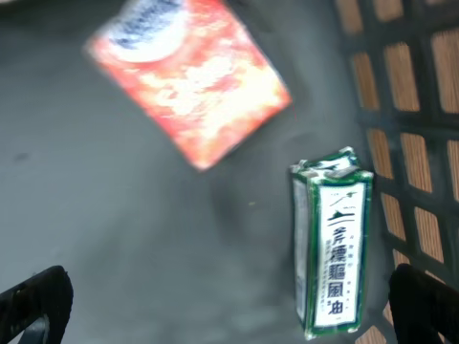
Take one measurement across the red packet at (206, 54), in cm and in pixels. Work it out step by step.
True span ≈ 5.5 cm
Edges: (144, 110), (242, 23)
Apparent span = √((242 - 144)² + (110 - 23)²) = 131 px
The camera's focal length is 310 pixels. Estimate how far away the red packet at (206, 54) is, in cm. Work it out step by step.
Distance from the camera = focal length × true span / apparent span = 310 × 5.5 / 131 = 13.0 cm
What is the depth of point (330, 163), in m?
0.165
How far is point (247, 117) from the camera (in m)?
0.136
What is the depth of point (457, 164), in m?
0.107
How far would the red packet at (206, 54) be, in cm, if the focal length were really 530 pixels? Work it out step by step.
Distance from the camera = focal length × true span / apparent span = 530 × 5.5 / 131 = 22.3 cm
